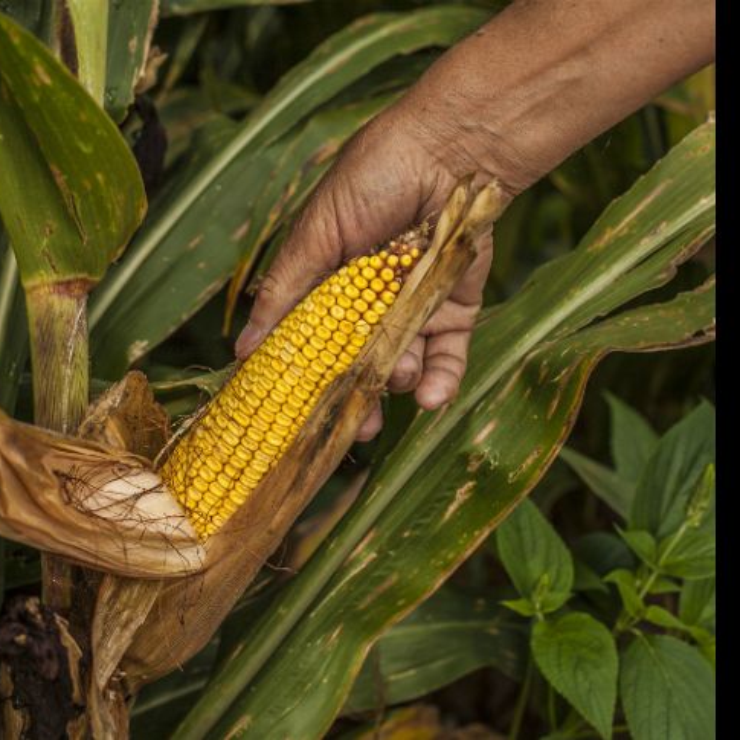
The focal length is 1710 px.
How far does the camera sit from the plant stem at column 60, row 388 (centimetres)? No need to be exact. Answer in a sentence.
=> Relative to the camera, the plant stem at column 60, row 388 sits at a depth of 71 cm.
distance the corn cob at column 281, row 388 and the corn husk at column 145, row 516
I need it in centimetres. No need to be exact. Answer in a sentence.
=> Going straight from the corn cob at column 281, row 388 to the corn husk at column 145, row 516 covers 8 cm.
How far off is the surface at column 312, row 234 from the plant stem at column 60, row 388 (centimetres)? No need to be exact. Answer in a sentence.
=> distance from the plant stem at column 60, row 388 to the surface at column 312, row 234 is roughly 16 cm
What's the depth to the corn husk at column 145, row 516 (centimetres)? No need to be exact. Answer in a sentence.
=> From the viewpoint of this photo, the corn husk at column 145, row 516 is 70 cm away.
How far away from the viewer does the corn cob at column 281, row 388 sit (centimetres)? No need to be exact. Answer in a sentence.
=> Seen from the camera, the corn cob at column 281, row 388 lies at a depth of 70 cm.
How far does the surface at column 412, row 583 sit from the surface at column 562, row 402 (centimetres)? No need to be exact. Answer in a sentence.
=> A straight line from the surface at column 562, row 402 to the surface at column 412, row 583 would be 11 cm long.
